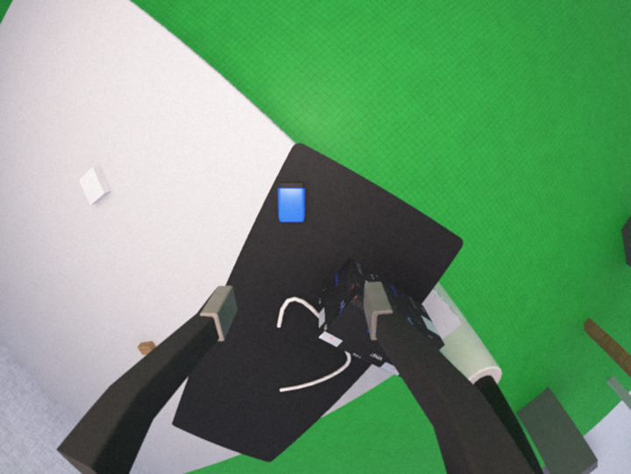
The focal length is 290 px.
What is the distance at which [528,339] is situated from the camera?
1200 mm

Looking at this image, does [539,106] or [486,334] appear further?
[486,334]

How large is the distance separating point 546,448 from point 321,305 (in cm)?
208.5

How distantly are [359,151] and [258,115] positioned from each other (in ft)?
2.17

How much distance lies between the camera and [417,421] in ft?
4.59

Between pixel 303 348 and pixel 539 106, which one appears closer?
pixel 303 348

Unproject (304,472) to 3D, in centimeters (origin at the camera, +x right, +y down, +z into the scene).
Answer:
(-8.3, 177.4, 163.7)

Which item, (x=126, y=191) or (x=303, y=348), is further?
(x=303, y=348)

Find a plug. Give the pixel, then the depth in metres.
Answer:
(291,202), 0.340 metres

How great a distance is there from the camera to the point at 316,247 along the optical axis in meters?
0.37

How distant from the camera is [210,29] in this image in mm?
778

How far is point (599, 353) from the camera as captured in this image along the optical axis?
1302 millimetres

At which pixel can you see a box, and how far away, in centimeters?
(350, 318), 29.2 centimeters

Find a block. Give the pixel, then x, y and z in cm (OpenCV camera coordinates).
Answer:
[95,184], at (-32.0, -7.6, 32.3)

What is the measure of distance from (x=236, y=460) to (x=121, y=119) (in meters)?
2.25

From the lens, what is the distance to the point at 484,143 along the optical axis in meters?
0.90

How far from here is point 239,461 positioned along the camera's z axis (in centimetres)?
160.6

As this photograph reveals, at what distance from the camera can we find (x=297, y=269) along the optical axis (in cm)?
37.9

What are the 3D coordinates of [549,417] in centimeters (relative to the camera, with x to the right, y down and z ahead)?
(159.1, 122.7, 119.6)

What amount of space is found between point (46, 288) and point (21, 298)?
0.551 feet
